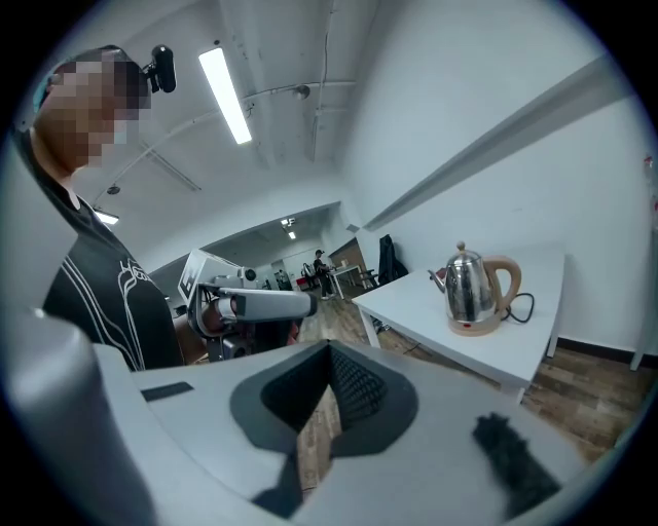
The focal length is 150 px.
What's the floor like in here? It's a brown wood-look plank floor.
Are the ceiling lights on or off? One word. On
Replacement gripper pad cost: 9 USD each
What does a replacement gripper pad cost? 9 USD each
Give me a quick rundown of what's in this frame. A fisheye view of an indoor room with a metal kettle with a tan handle and base on a white table to the right. On the left, a person in a black top with white lines stands by some grey and white equipment, with the face pixelated. Another person is visible in the background.
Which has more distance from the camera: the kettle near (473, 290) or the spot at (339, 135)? the spot at (339, 135)
